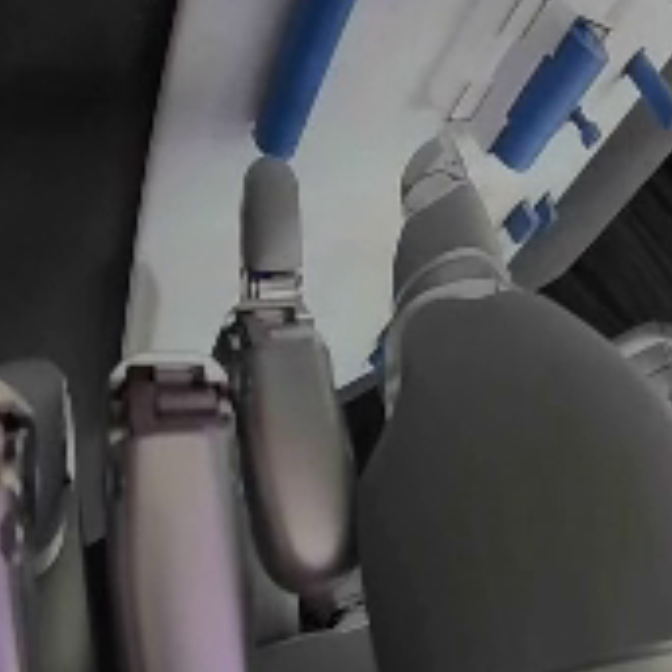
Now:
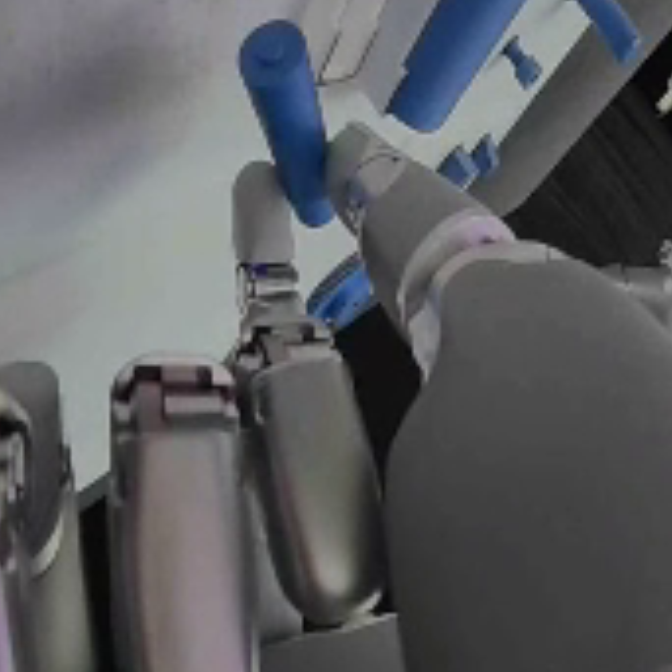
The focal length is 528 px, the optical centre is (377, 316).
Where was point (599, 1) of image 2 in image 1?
[648, 77]
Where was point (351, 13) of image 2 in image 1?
[477, 71]
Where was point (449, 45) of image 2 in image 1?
[542, 103]
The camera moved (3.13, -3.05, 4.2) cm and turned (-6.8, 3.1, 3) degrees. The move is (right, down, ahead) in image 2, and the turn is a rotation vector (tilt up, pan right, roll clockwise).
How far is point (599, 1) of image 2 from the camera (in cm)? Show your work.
Match in image 1: (648, 77)
Lens distortion: too large to triangulate
Depth by eye ≈ 23.4 cm
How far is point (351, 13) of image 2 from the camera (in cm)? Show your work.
Match in image 1: (477, 71)
Lens distortion: too large to triangulate
Depth by eye ≈ 14.3 cm
